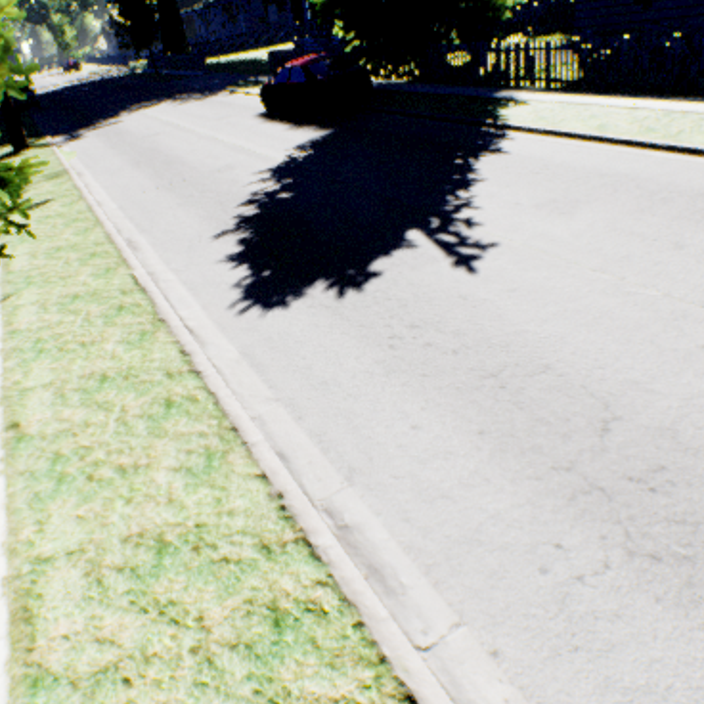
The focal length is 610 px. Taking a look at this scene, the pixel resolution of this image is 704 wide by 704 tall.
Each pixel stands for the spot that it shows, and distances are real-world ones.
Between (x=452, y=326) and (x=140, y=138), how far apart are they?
17785 millimetres

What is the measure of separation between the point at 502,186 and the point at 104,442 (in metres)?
7.72

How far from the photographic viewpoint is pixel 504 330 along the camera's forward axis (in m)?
6.41

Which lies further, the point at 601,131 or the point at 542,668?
the point at 601,131

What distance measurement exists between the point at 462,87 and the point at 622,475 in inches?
676

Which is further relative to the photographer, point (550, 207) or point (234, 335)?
point (550, 207)

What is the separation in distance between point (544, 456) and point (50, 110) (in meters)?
40.2

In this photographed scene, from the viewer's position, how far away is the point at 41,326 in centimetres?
772

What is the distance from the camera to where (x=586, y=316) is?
254 inches

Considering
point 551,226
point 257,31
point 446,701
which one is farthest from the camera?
point 257,31

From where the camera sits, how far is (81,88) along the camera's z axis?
47674 millimetres

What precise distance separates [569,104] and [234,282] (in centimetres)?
1036

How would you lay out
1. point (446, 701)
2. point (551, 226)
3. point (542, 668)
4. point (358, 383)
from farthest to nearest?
point (551, 226) → point (358, 383) → point (542, 668) → point (446, 701)

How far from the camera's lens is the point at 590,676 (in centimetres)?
344

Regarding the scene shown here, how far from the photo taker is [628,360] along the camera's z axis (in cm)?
572

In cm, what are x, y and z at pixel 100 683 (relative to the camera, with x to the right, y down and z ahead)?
(-143, 185, 351)

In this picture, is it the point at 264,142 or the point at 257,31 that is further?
the point at 257,31

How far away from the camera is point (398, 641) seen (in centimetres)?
356

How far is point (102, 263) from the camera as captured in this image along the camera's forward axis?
31.2ft

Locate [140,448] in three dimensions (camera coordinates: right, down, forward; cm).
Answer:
(-186, 82, 527)

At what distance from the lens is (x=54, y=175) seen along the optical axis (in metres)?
16.5

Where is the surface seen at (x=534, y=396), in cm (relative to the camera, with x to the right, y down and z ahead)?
(152, 35, 544)

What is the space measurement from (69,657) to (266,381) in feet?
9.95
